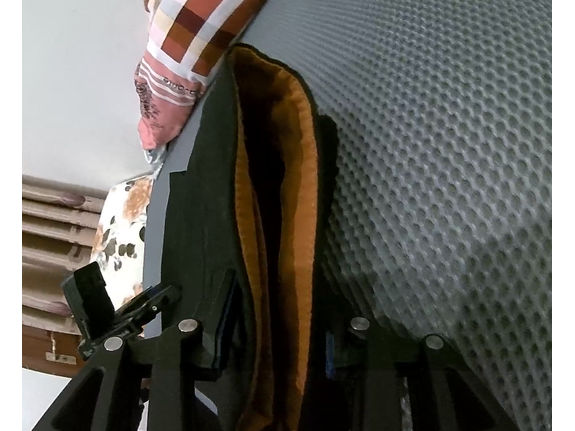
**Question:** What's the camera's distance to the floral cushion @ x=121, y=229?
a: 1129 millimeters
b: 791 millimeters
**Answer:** b: 791 millimeters

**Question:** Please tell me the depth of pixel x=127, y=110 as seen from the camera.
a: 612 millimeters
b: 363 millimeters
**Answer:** a: 612 millimeters

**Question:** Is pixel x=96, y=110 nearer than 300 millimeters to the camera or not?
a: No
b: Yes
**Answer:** a: No

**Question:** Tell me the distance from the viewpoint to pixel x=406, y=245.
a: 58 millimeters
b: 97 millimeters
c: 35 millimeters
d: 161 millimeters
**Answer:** b: 97 millimeters

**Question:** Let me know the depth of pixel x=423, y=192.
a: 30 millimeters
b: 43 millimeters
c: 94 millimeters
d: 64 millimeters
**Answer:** c: 94 millimeters

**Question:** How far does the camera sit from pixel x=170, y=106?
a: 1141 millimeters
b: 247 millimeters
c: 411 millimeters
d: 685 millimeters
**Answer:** c: 411 millimeters

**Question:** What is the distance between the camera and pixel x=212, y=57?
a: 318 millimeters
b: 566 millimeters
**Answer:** a: 318 millimeters

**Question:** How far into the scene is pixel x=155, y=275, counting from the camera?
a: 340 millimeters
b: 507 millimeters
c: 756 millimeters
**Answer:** b: 507 millimeters

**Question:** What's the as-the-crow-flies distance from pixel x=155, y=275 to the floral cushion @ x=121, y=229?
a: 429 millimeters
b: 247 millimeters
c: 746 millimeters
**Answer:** a: 429 millimeters

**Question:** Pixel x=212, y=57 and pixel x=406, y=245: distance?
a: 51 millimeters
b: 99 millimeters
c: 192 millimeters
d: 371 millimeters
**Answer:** d: 371 millimeters

